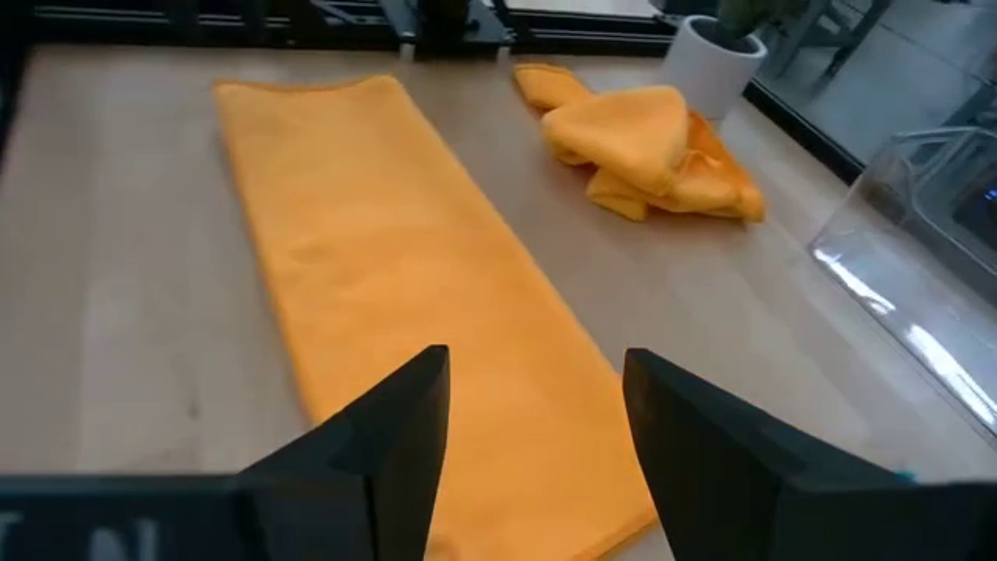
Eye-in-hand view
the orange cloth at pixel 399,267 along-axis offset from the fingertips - 21.3 centimeters
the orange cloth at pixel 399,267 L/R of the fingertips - left
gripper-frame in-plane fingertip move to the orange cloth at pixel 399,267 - left 7.6 centimeters; down 5.0 centimeters
